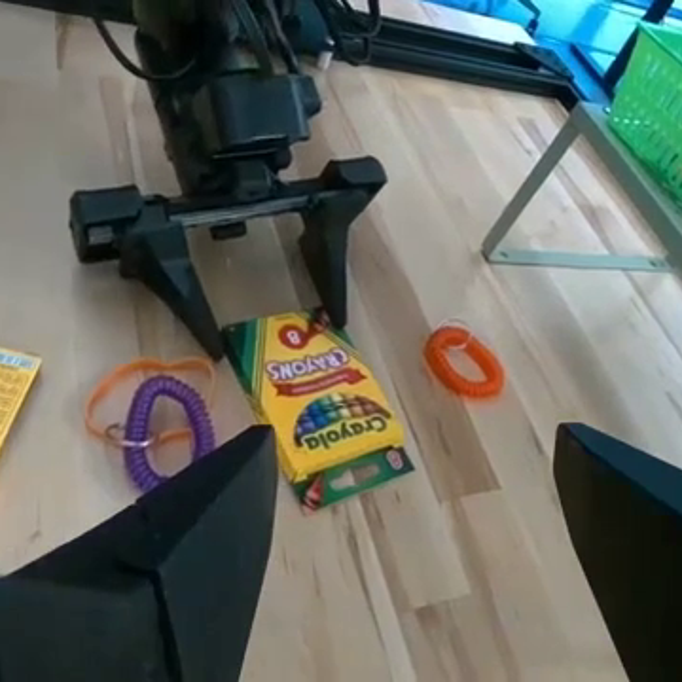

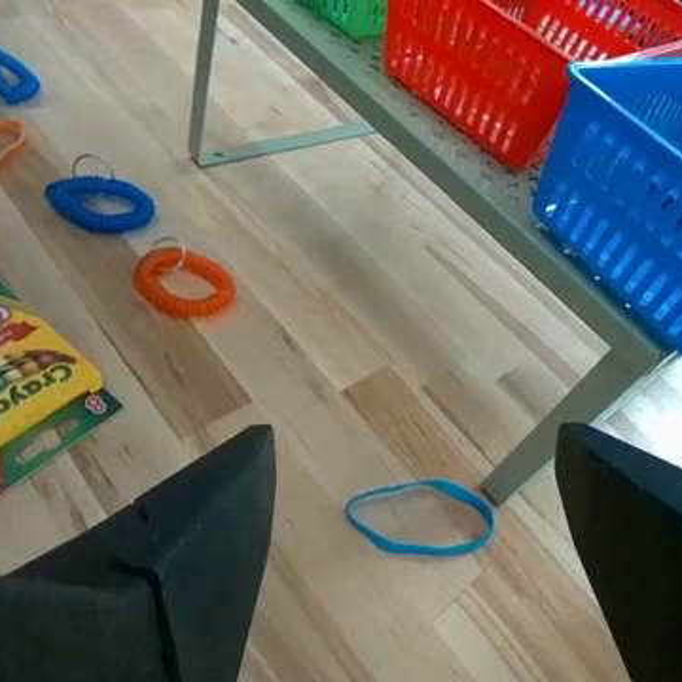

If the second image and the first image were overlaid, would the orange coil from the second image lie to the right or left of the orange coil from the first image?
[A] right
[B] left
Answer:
[B]
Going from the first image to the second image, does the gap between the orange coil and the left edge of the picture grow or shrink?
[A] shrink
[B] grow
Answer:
[A]
